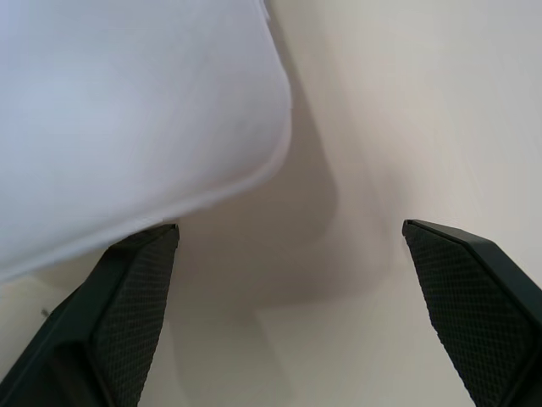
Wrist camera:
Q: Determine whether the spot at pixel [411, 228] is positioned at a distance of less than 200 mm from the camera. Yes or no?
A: yes
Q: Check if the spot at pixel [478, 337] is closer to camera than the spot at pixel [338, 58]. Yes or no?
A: yes
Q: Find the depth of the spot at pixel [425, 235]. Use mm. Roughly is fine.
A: Depth: 88 mm.
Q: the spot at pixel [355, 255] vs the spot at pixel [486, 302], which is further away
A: The spot at pixel [355, 255] is further away.
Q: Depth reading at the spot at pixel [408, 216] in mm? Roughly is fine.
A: About 113 mm from the camera.
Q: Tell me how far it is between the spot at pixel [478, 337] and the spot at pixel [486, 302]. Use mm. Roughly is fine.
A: It comes to 9 mm.
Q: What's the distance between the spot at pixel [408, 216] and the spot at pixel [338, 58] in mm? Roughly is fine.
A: ~59 mm
